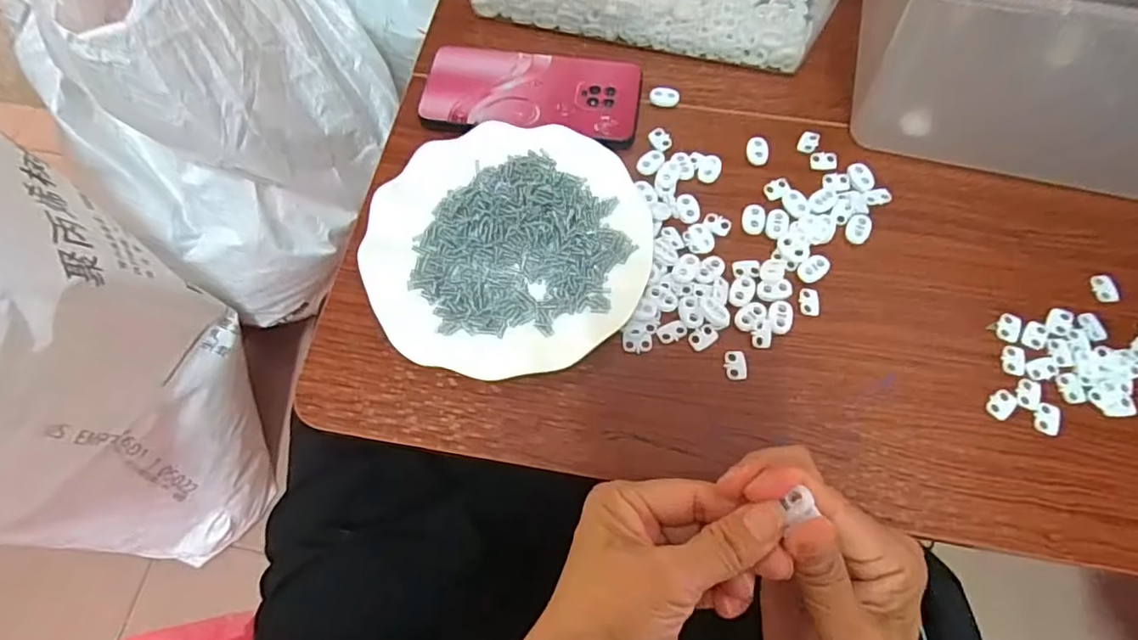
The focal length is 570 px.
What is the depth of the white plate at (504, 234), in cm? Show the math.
Edge pixels: (356, 251), (653, 249)
True size parallel to the image plane: about 19.8 cm
Size in pixels = sqrt((653 - 356)^2 + (251 - 249)^2) = 297 px
Distance = focal length * true size / size in pixels = 570 * 19.8 / 297 = 38.0 cm
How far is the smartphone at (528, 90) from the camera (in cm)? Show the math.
Edge pixels: (425, 80), (638, 106)
True size parallel to the image plane: about 16.4 cm
Size in pixels = sqrt((638 - 425)^2 + (106 - 80)^2) = 215 px
Distance = focal length * true size / size in pixels = 570 * 16.4 / 215 = 43.5 cm
